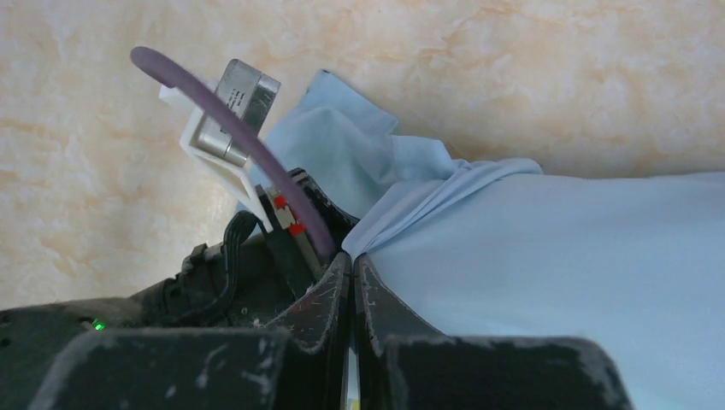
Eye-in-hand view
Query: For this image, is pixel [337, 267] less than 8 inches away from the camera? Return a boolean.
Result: True
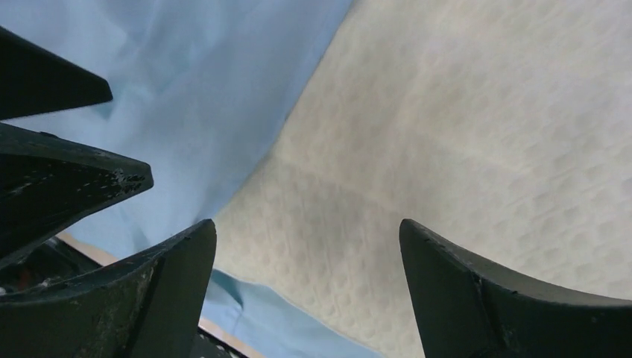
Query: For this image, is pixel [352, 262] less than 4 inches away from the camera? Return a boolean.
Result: False
